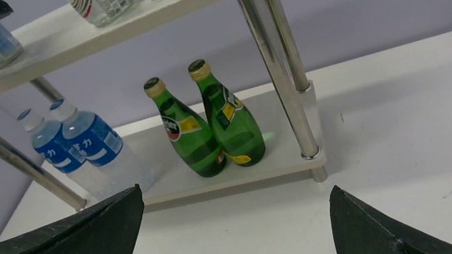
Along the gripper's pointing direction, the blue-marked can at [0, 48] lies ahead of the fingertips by twenty-nine centimetres.
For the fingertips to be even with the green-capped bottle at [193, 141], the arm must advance twenty-five centimetres.
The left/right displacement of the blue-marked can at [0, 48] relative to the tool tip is thirty-one centimetres left.
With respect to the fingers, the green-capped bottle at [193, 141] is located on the left.
